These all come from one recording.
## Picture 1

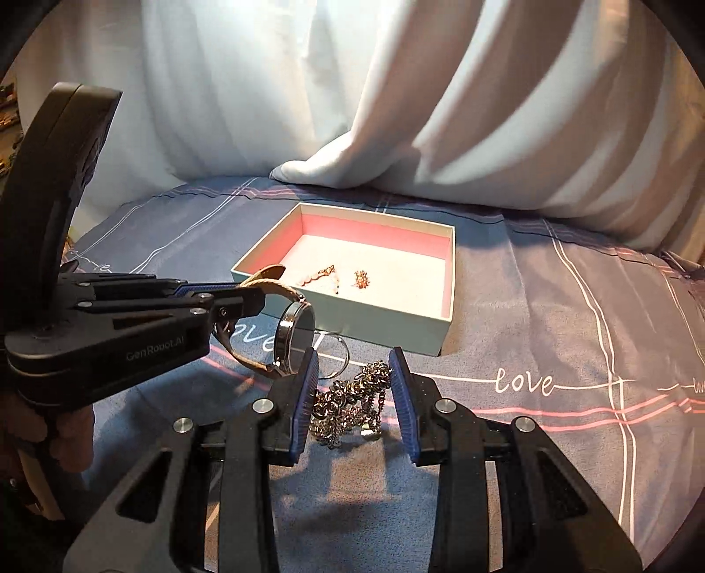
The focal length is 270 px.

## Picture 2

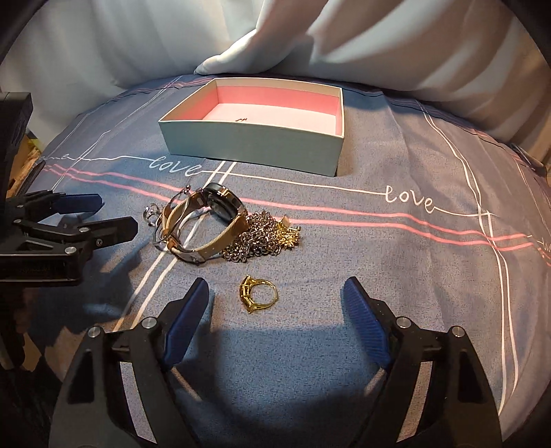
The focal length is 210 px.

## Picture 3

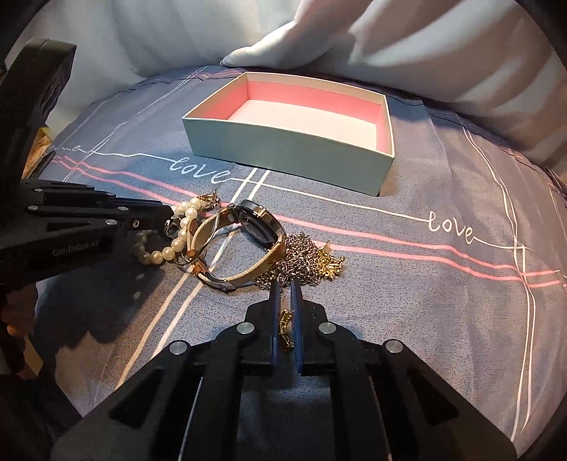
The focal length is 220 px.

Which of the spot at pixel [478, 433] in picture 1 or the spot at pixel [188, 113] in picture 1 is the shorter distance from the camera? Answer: The spot at pixel [478, 433] in picture 1
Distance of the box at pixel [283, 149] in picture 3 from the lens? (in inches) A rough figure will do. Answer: 7 in
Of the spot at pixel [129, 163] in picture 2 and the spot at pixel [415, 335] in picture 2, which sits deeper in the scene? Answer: The spot at pixel [129, 163] in picture 2
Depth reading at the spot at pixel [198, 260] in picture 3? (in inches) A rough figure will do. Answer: 5 in
